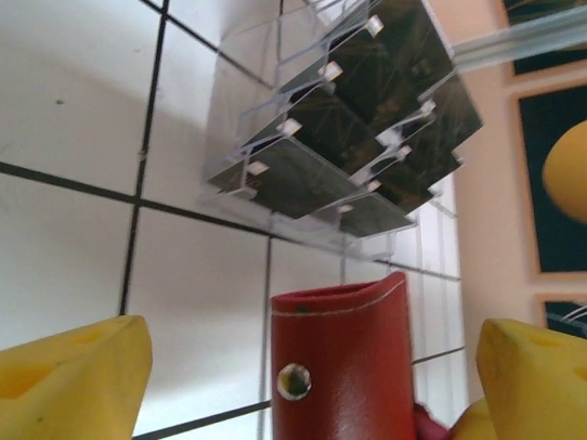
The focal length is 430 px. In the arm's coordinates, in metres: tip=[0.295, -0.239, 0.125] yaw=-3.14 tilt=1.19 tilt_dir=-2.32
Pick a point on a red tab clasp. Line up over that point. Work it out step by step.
Red tab clasp: at (342, 344)
Going straight down, the gripper lands at: (30, 325)
Offset right in the image ≈ 0.019 m
Offset up in the image ≈ -0.002 m
Image right, in the arm's axes = (cos(yaw), sin(yaw)) = (cos(-3.14), sin(-3.14)) = (-1.000, -0.002)
Image up, in the arm's axes = (-sin(yaw), cos(yaw)) = (0.002, -1.000)
Move = offset right · image right + offset up · image up = 0.019 · (-1.000, -0.002) + (-0.002) · (0.002, -1.000) = (-0.019, 0.002) m
New position = tip + move = (0.295, -0.239) + (-0.019, 0.002) = (0.276, -0.237) m
Length of the move = √((-0.019)² + 0.002²) = 0.019 m
Lined up already (within 0.02 m)? 0.019 < 0.02, so yes
